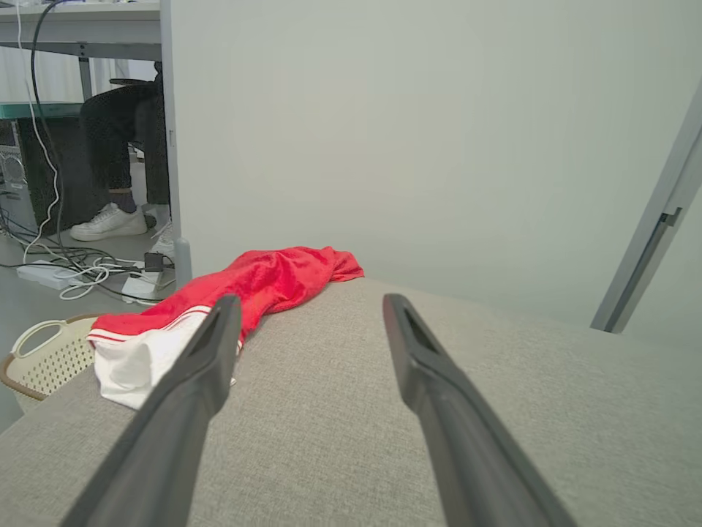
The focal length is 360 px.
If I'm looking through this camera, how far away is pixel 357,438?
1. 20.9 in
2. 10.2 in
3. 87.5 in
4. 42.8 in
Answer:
2. 10.2 in
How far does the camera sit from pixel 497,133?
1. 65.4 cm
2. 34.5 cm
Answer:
1. 65.4 cm
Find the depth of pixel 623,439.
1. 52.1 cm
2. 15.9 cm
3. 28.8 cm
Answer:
3. 28.8 cm
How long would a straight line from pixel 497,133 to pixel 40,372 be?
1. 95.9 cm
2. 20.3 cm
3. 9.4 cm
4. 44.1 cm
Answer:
1. 95.9 cm
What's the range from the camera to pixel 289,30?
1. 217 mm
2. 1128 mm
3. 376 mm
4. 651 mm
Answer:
4. 651 mm
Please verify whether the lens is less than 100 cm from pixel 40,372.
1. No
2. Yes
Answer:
2. Yes
